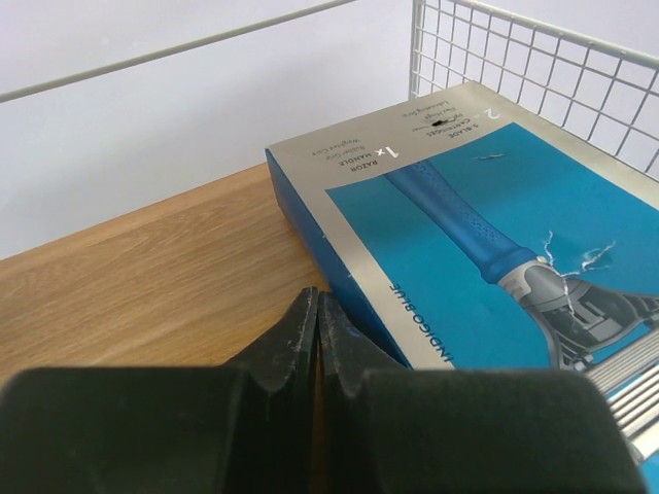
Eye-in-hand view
- Which is farther away in this picture, the spot at (176, 176) or the spot at (440, 246)?
- The spot at (176, 176).
- From where the camera stands, is the spot at (371, 289) or the spot at (231, 314) closer?
- The spot at (371, 289).
- What is the distance between the camera and the spot at (200, 301)? [centimetres] Roughly is fine. Spell it out.
- Seventeen centimetres.
- The spot at (490, 215): more than 30 centimetres from the lens or not?
- No.
- What's the camera's distance to the spot at (528, 218)? [centimetres] Roughly is fine. Spell it out.
- Fifteen centimetres.
